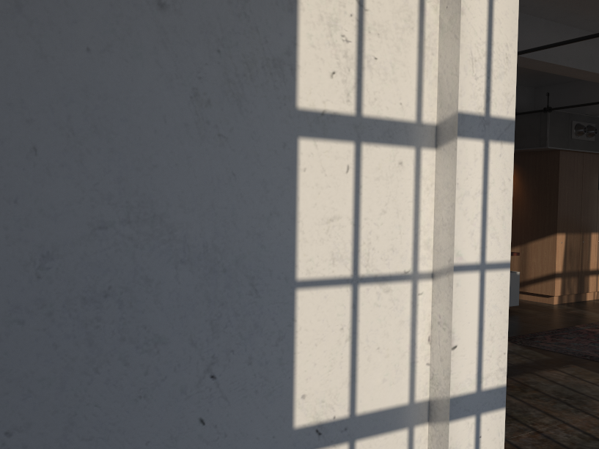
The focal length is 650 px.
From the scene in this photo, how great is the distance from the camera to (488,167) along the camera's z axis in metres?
3.11

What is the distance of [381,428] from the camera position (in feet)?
9.75

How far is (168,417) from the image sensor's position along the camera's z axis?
239 cm

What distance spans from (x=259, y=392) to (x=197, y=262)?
0.60 m

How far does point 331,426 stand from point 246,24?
67.4 inches

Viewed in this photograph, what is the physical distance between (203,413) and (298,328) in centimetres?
52

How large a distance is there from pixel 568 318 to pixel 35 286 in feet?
30.6

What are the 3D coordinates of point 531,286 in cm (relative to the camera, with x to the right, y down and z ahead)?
(420, 112, 1170)

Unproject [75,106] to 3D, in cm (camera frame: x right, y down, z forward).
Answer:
(-75, -39, 217)

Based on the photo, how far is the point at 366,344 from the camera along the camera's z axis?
2.90 meters

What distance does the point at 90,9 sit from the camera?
7.18 feet

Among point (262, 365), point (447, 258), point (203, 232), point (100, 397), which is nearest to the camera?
point (100, 397)

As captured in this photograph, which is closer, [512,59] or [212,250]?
[212,250]

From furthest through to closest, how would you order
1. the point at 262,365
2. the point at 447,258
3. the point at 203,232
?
the point at 447,258
the point at 262,365
the point at 203,232

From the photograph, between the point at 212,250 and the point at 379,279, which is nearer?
the point at 212,250

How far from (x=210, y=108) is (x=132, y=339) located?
896mm

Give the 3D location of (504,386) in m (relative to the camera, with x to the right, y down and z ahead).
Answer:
(1.03, 0.81, 3.23)

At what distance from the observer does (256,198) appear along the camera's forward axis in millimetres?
2562

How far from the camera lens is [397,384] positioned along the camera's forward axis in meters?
3.01

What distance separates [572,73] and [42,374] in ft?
26.8

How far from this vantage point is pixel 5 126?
2054 mm

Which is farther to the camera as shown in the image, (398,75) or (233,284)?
(398,75)

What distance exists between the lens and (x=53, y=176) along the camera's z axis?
2.14 meters
